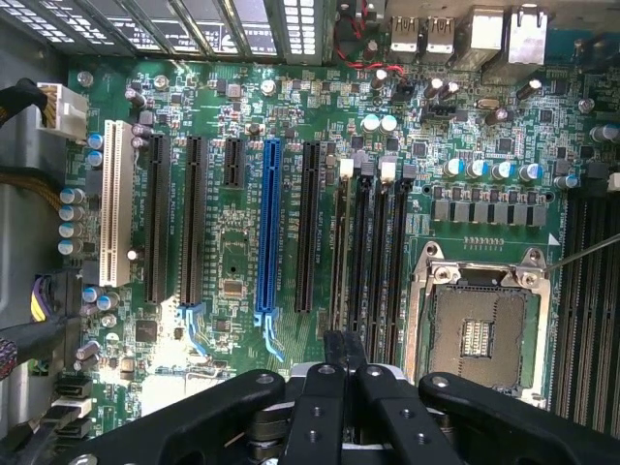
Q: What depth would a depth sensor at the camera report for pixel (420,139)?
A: around 20.3 cm
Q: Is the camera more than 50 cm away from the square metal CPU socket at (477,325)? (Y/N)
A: N
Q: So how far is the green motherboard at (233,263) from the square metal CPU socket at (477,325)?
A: around 13.6 cm
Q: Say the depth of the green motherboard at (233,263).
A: around 20.7 cm
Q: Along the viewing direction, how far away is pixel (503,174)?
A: around 19.6 cm
